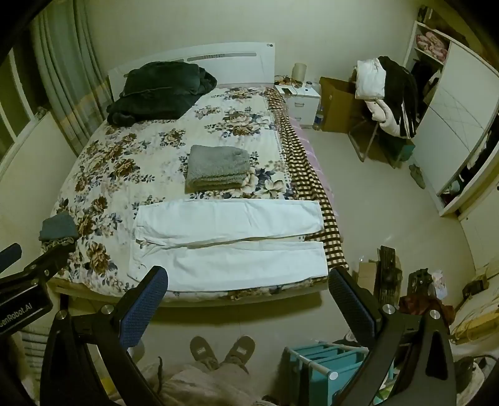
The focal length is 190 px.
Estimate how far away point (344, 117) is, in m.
1.881
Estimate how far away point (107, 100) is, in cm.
147.6
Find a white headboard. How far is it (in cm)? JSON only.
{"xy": [233, 62], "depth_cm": 154.4}
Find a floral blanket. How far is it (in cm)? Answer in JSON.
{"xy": [123, 169], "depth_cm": 98.7}
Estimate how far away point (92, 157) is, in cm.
105.3
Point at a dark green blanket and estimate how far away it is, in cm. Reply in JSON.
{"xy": [160, 91], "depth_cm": 123.8}
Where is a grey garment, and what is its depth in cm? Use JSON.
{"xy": [214, 168], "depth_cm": 86.6}
